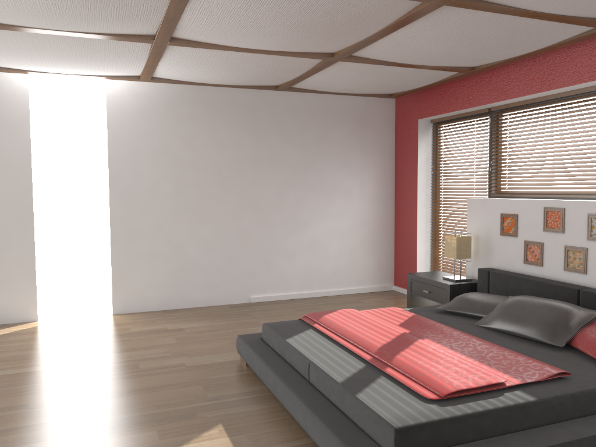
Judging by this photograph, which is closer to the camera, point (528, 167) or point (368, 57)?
point (368, 57)

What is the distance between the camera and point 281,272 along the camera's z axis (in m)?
6.05

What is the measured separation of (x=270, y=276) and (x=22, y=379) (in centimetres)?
295

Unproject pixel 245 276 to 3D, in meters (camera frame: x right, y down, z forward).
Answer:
(-0.59, 0.60, 5.89)

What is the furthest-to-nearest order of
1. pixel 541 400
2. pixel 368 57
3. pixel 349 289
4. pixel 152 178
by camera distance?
pixel 349 289 → pixel 152 178 → pixel 368 57 → pixel 541 400

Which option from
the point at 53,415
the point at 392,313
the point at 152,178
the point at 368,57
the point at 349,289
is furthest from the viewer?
the point at 349,289

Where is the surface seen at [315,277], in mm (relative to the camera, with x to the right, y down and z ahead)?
(214, 655, 6212)

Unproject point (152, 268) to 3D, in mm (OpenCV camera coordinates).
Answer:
(-1558, 482, 5514)

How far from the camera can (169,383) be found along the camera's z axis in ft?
11.4

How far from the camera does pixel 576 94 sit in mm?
4271

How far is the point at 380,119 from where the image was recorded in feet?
21.0

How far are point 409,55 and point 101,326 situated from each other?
369 centimetres

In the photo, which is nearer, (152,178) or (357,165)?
(152,178)

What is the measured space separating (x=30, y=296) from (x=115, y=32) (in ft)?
9.57

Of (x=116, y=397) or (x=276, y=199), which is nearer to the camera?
(x=116, y=397)

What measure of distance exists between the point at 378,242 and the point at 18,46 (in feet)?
14.3

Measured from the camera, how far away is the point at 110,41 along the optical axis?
3715mm

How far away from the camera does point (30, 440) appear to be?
8.83 feet

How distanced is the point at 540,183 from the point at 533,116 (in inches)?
25.3

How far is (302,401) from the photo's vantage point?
8.88 ft

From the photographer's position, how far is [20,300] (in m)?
5.07

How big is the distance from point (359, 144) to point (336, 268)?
1549 millimetres

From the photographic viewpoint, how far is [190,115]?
5.56 metres
